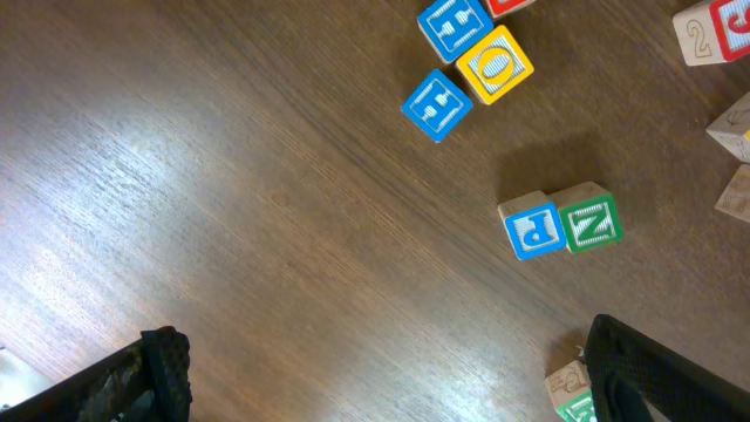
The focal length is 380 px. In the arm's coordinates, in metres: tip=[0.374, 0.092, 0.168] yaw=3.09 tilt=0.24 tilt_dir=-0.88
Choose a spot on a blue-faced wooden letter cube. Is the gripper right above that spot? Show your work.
Blue-faced wooden letter cube: pixel (438, 104)
Where the gripper would land: (416, 190)
Offset right in the picture: about 0.012 m
Offset up in the picture: about 0.058 m
Picture right, in the arm's axes = (cos(yaw), sin(yaw)) = (cos(3.09), sin(3.09)) = (-0.999, 0.052)
Picture up, in the arm's axes = (-sin(yaw), cos(yaw)) = (-0.052, -0.999)
Move = offset right * picture right + offset up * picture up = 0.012 * (-0.999, 0.052) + 0.058 * (-0.052, -0.999) = (-0.015, -0.057) m
New position = tip + move = (0.374, 0.092) + (-0.015, -0.057) = (0.359, 0.035) m
Distance to move = sqrt((-0.015)^2 + (-0.057)^2) = 0.059 m
Lined up (within 0.02 m)? 0.059 >= 0.02, so no
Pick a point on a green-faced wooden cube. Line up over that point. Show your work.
Green-faced wooden cube: pixel (584, 203)
Where the gripper would land: (416, 190)
Offset right in the picture: about 0.098 m
Offset up in the picture: about 0.004 m
Picture right, in the arm's axes = (cos(yaw), sin(yaw)) = (cos(3.09), sin(3.09)) = (-0.999, 0.052)
Picture up, in the arm's axes = (-sin(yaw), cos(yaw)) = (-0.052, -0.999)
Move = offset right * picture right + offset up * picture up = 0.098 * (-0.999, 0.052) + 0.004 * (-0.052, -0.999) = (-0.098, 0.001) m
New position = tip + move = (0.374, 0.092) + (-0.098, 0.001) = (0.276, 0.093) m
Distance to move = sqrt((-0.098)^2 + 0.001^2) = 0.098 m
Already lined up (within 0.02 m)? 0.098 >= 0.02, so no
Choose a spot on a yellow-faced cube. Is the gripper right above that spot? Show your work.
Yellow-faced cube: pixel (493, 65)
Where the gripper would land: (416, 190)
Offset right in the picture: about 0.041 m
Offset up in the picture: about 0.079 m
Picture right, in the arm's axes = (cos(yaw), sin(yaw)) = (cos(3.09), sin(3.09)) = (-0.999, 0.052)
Picture up, in the arm's axes = (-sin(yaw), cos(yaw)) = (-0.052, -0.999)
Move = offset right * picture right + offset up * picture up = 0.041 * (-0.999, 0.052) + 0.079 * (-0.052, -0.999) = (-0.045, -0.077) m
New position = tip + move = (0.374, 0.092) + (-0.045, -0.077) = (0.329, 0.015) m
Distance to move = sqrt((-0.045)^2 + (-0.077)^2) = 0.089 m
Lined up (within 0.02 m)? 0.089 >= 0.02, so no
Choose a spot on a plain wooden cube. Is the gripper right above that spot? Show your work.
Plain wooden cube: pixel (728, 129)
Where the gripper would land: (416, 190)
Offset right in the picture: about 0.172 m
Offset up in the picture: about 0.047 m
Picture right, in the arm's axes = (cos(yaw), sin(yaw)) = (cos(3.09), sin(3.09)) = (-0.999, 0.052)
Picture up, in the arm's axes = (-sin(yaw), cos(yaw)) = (-0.052, -0.999)
Move = offset right * picture right + offset up * picture up = 0.172 * (-0.999, 0.052) + 0.047 * (-0.052, -0.999) = (-0.174, -0.038) m
New position = tip + move = (0.374, 0.092) + (-0.174, -0.038) = (0.200, 0.054) m
Distance to move = sqrt((-0.174)^2 + (-0.038)^2) = 0.178 m
Lined up (within 0.02 m)? 0.178 >= 0.02, so no
